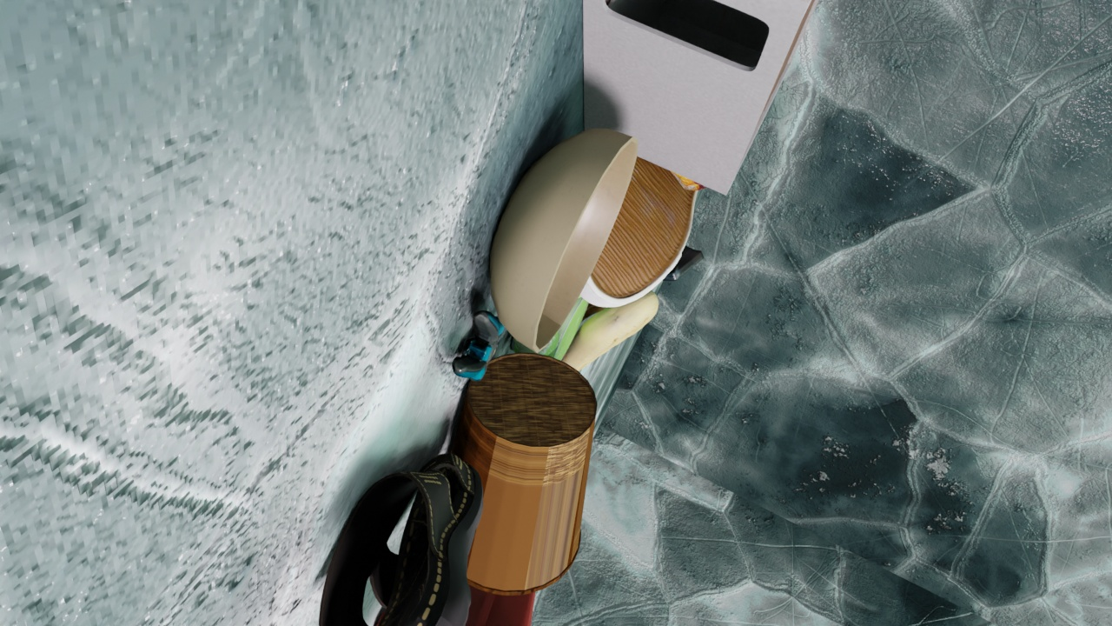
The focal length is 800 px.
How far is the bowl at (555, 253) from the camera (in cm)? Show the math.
Edges: (614, 130), (514, 338)
Physical size: about 15.1 cm
Size in the image = sqrt((614 - 514)^2 + (338 - 130)^2) = 231 px
Distance from the camera = focal length * physical size / size in the image = 800 * 15.1 / 231 = 52.3 cm
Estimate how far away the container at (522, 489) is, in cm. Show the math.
Edges: (533, 354), (501, 594)
Physical size: about 19.9 cm
Size in the image = sqrt((533 - 501)^2 + (594 - 354)^2) = 242 px
Distance from the camera = focal length * physical size / size in the image = 800 * 19.9 / 242 = 65.8 cm
